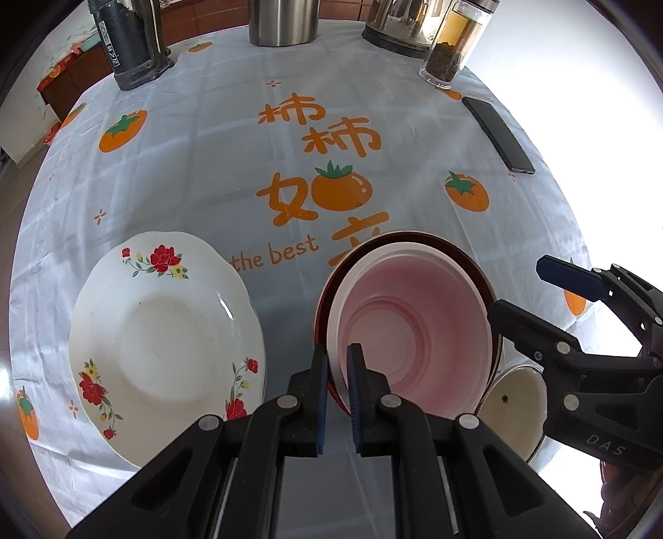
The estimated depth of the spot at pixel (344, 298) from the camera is 125 mm.
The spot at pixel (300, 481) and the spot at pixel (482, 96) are 643 mm apart.
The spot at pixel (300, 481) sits 160 mm from the camera.
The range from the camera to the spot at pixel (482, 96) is 332 mm.
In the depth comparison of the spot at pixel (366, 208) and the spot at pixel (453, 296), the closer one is the spot at pixel (453, 296).
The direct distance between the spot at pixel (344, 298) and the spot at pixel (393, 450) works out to 75 mm.
